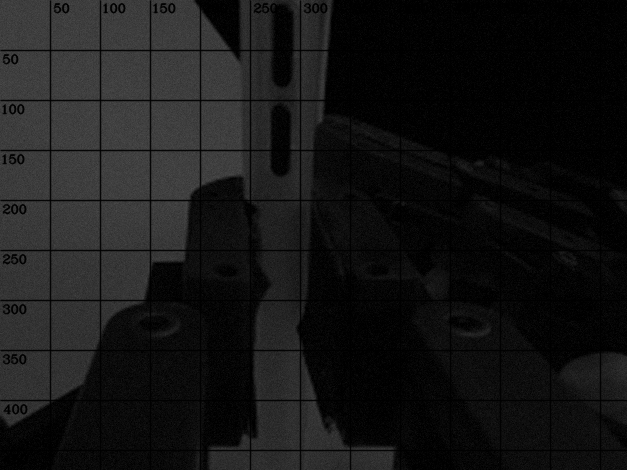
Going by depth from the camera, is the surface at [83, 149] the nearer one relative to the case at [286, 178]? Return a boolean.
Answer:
false
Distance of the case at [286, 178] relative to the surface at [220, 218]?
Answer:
1.3 cm
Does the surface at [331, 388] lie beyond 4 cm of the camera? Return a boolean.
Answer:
true
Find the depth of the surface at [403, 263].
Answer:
8.8 cm
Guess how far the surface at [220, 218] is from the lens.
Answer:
10.0 cm
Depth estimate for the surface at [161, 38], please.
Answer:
46.4 cm
